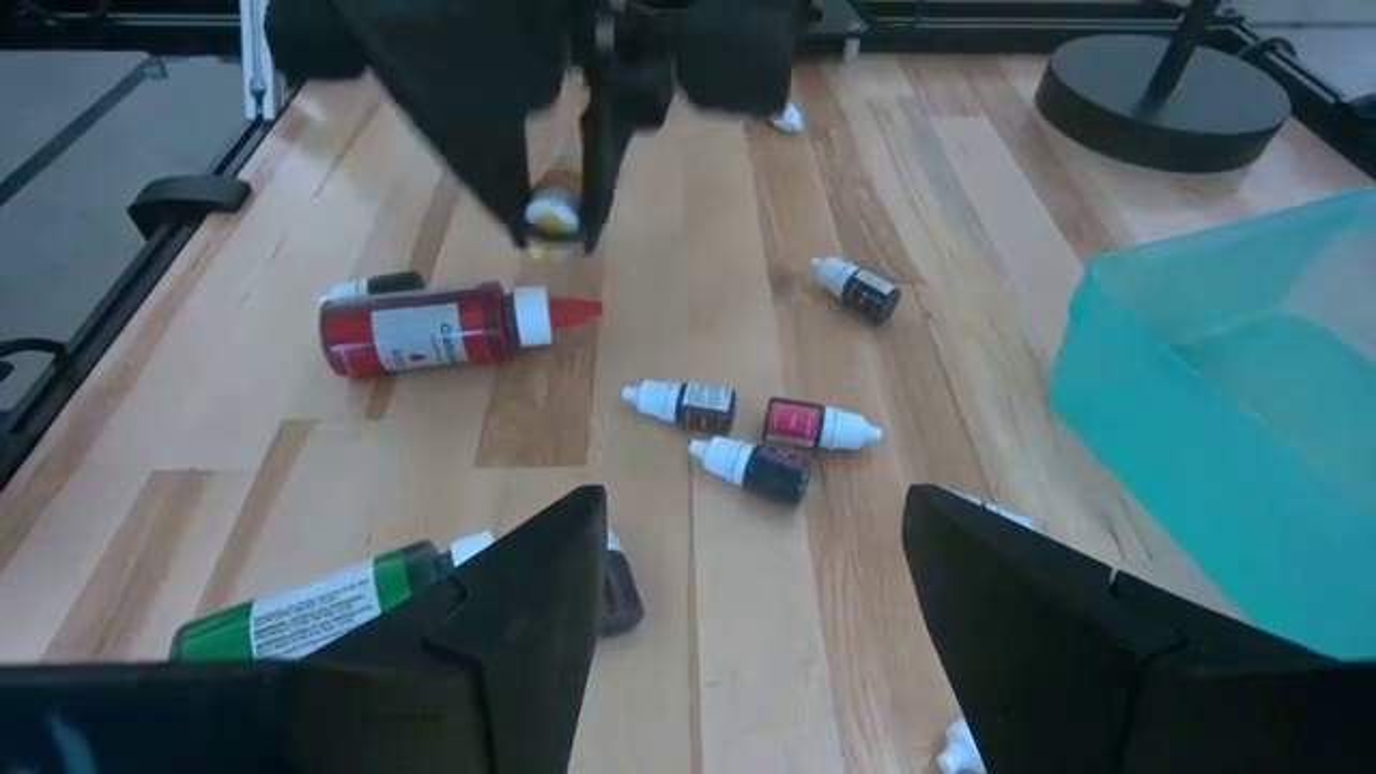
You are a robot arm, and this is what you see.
Operator: If a spotlight sweeping sideways lit the green bottle at (x=284, y=624) first and then the dark food coloring bottle at (x=856, y=287), which way was it moving, left or right?
Robot: Right.
Operator: If some code reports x(the dark food coloring bottle at (x=856, y=287)) > x(the green bottle at (x=284, y=624)) for this photo, which way across the image, left or right, does its x-axis run?
Robot: Right.
Operator: To find the red bottle at (x=394, y=332) in a copy of this photo flipped top-to-bottom, should you look on the right or left?
Robot: Left.
Operator: Rejecting the object shown lower in the frame, which of the dark food coloring bottle at (x=856, y=287) or the green bottle at (x=284, y=624) would be chosen?
Robot: The dark food coloring bottle.
Operator: Sorting objects by depth in ascending order, with depth measured from the camera, which comes first, the dark food coloring bottle at (x=856, y=287) or the green bottle at (x=284, y=624)?
Robot: The green bottle.
Operator: Were both items moved onto the same ray from the camera without changing their distances, which would be the occluded one, the green bottle at (x=284, y=624) or the dark food coloring bottle at (x=856, y=287)?
Robot: The dark food coloring bottle.
